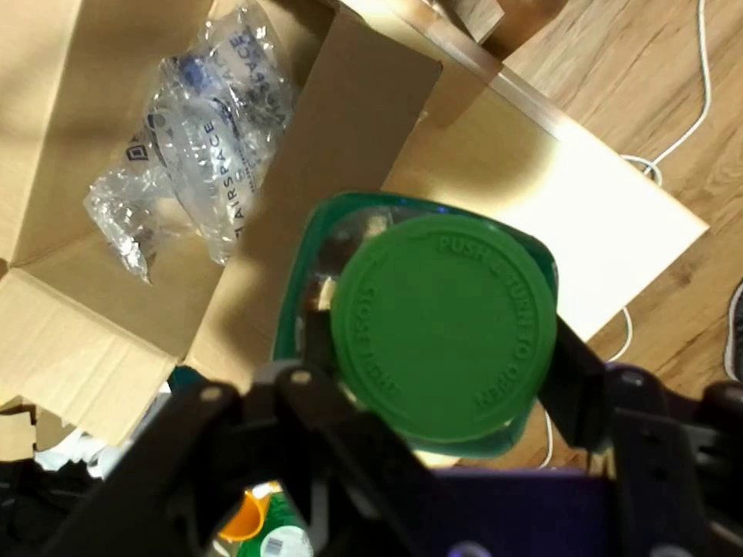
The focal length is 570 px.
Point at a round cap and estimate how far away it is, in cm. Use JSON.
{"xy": [444, 325], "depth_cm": 13.9}
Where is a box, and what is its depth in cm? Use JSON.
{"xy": [58, 351], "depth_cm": 45.9}
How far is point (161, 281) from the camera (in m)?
0.560
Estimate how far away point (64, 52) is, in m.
0.406
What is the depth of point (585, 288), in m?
0.640
